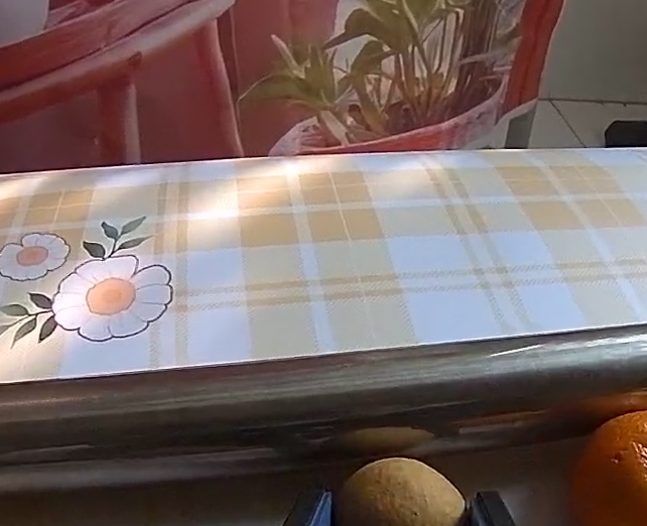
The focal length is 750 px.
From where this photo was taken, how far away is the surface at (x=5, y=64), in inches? It's about 17.3in away.
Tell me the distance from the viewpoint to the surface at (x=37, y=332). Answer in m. Around 0.217m.
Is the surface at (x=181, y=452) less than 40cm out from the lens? yes
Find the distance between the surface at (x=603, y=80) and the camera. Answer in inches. It's about 52.0in away.
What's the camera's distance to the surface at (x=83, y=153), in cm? It's about 51.6cm away.
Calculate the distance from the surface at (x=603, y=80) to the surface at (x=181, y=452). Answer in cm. It comes to 134.0cm.
